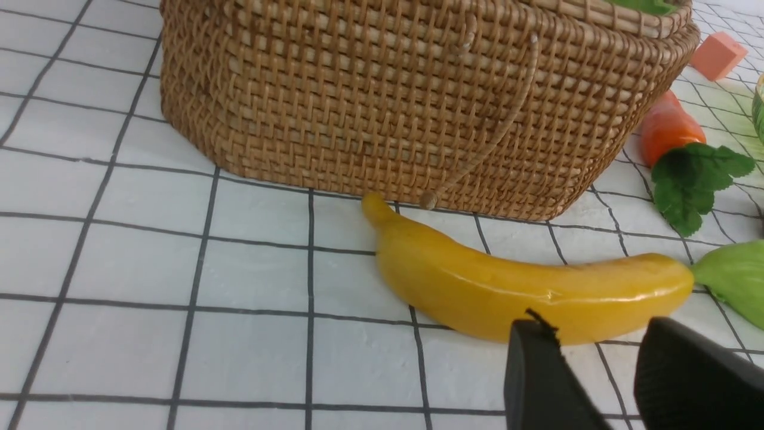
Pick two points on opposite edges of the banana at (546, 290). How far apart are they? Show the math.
True size ≈ 14.1 cm
Edges: (376, 254), (660, 315)
Apparent size = √((660 - 376)² + (315 - 254)²) = 290 px
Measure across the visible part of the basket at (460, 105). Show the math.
True size ≈ 24.6 cm
Edges: (162, 110), (646, 110)
Apparent size = 646 - 162 = 484 px
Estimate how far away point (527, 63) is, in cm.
23.0
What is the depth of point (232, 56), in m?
0.23
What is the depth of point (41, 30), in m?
0.32
